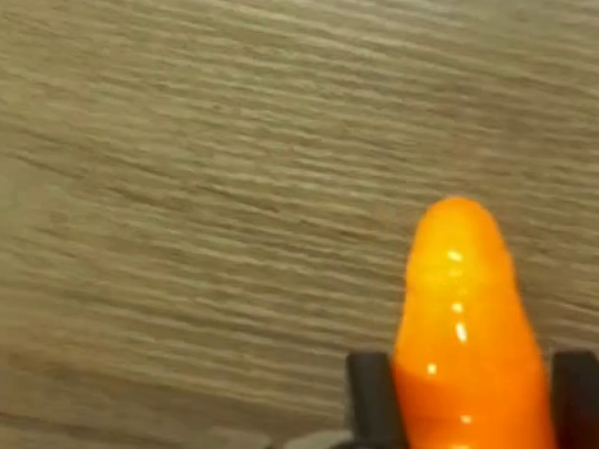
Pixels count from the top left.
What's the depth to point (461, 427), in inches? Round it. 6 in
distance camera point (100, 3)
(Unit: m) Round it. 0.24 m
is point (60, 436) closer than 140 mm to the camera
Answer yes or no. no
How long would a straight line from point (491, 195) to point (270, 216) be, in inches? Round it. 2 in
